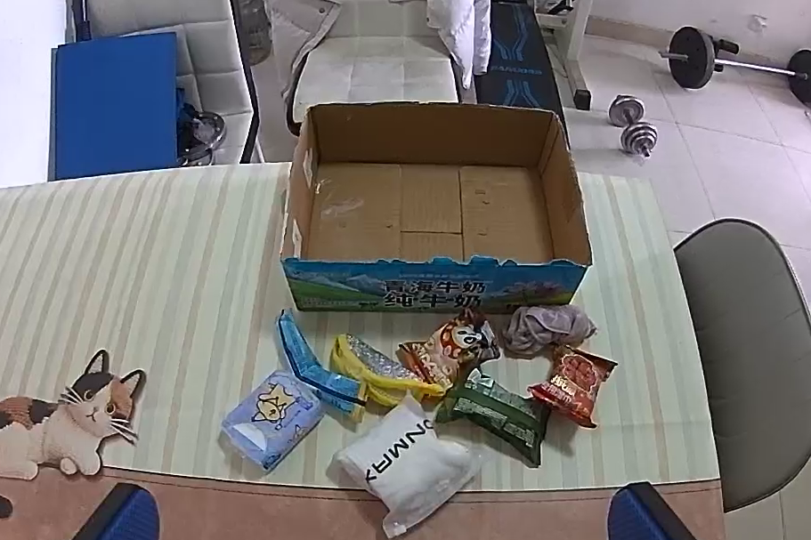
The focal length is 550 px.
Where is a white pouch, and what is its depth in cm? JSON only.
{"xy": [409, 468], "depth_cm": 51.0}
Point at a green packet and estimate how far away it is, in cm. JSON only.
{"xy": [493, 410], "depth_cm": 54.0}
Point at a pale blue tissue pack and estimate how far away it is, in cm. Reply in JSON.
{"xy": [271, 415], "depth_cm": 53.5}
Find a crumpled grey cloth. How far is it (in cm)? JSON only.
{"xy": [547, 331], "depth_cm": 57.8}
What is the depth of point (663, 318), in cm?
60.3
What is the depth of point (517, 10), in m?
1.839
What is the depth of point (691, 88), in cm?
192.3
